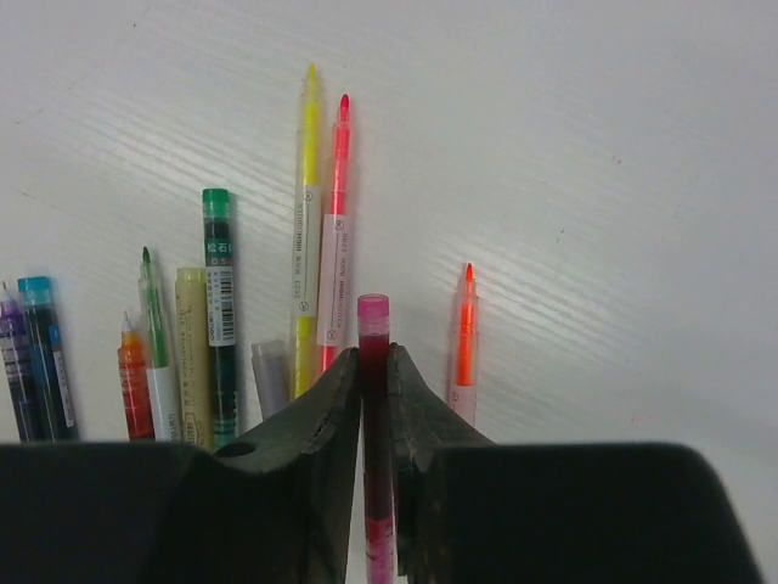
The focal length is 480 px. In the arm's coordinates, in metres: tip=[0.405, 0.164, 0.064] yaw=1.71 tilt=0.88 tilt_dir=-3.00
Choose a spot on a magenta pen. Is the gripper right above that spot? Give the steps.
Magenta pen: at (373, 319)
Where the gripper would land: (374, 357)
Error right in the image ~ 0.001 m
Error up in the image ~ 0.012 m
Image right, in the arm's axes = (cos(yaw), sin(yaw)) = (cos(1.71), sin(1.71)) = (-0.139, 0.990)
Image up, in the arm's axes = (-sin(yaw), cos(yaw)) = (-0.990, -0.139)
Move = error right * image right + error up * image up = 0.001 * (-0.139, 0.990) + 0.012 * (-0.990, -0.139) = (-0.012, -0.001) m
Target = tip + move = (0.405, 0.164) + (-0.012, -0.001) = (0.393, 0.163) m
Length of the move = sqrt((-0.012)**2 + (-0.001)**2) = 0.012 m
Lined up (within 0.02 m)? 0.012 < 0.02, so yes
